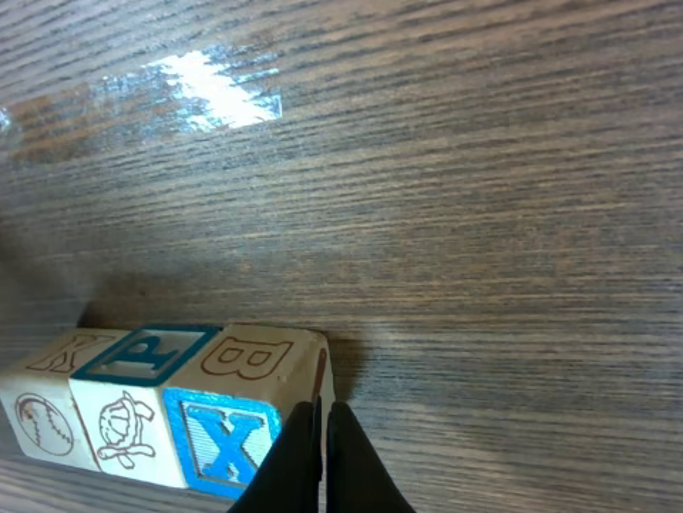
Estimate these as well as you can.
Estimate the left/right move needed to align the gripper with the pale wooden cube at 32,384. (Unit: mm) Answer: Left: 75 mm.
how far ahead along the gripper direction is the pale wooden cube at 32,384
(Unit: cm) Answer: 2.1 cm.
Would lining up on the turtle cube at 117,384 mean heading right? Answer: Nope.
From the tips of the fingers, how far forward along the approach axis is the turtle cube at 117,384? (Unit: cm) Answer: 1.4 cm.
